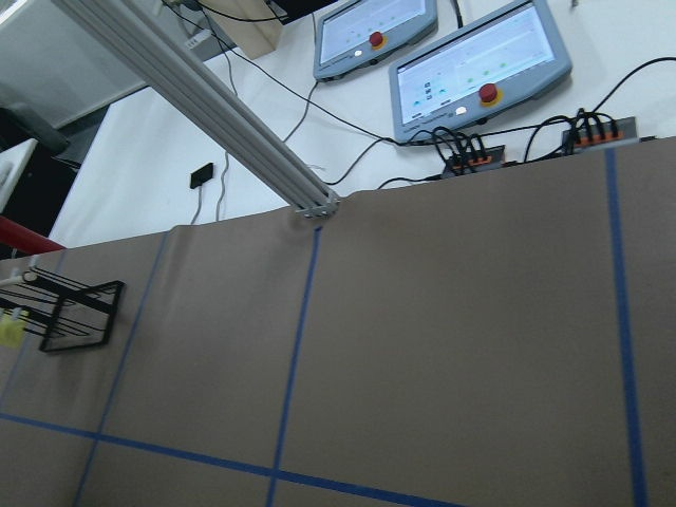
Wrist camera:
Which is at a greater distance from the camera, the spot at pixel (55,473) or the spot at pixel (127,176)?

The spot at pixel (127,176)

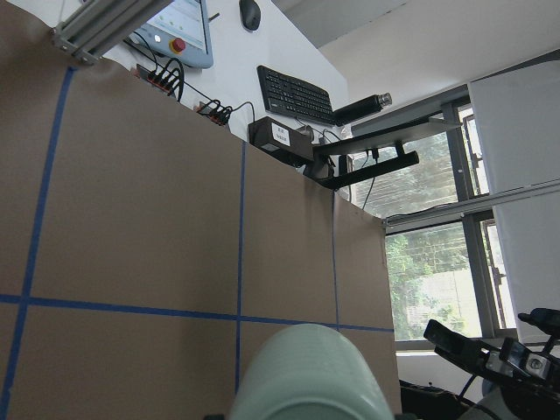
Which is at a greater distance from the camera, the spot at pixel (169,150) or the spot at pixel (29,326)?

The spot at pixel (169,150)

